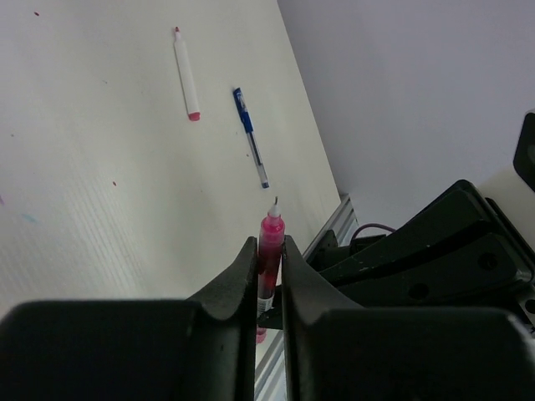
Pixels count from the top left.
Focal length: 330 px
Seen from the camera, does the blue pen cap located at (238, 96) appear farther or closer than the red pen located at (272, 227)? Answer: farther
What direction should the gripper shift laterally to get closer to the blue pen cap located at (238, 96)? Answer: left
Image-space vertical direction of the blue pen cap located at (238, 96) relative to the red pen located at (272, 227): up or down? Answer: up
